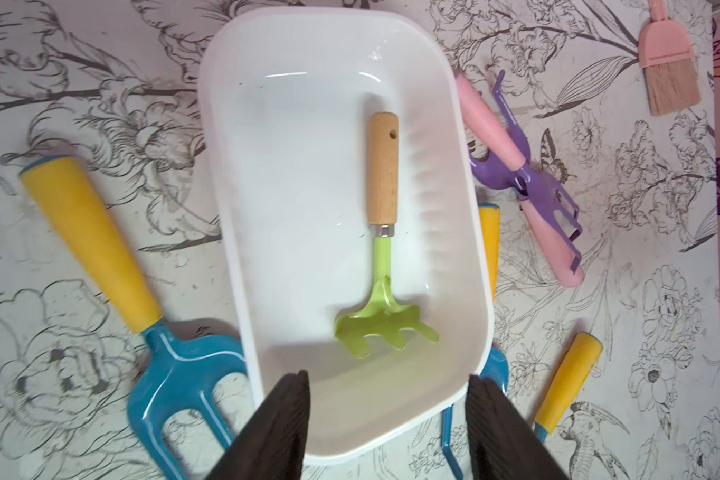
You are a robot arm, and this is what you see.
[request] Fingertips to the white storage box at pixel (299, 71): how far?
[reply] Approx. 0.223 m
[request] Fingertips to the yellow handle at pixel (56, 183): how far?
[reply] Approx. 0.207 m
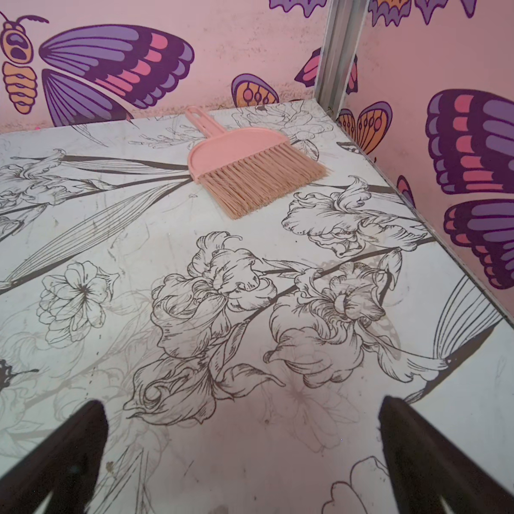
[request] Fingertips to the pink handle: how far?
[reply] Approx. 0.354 m
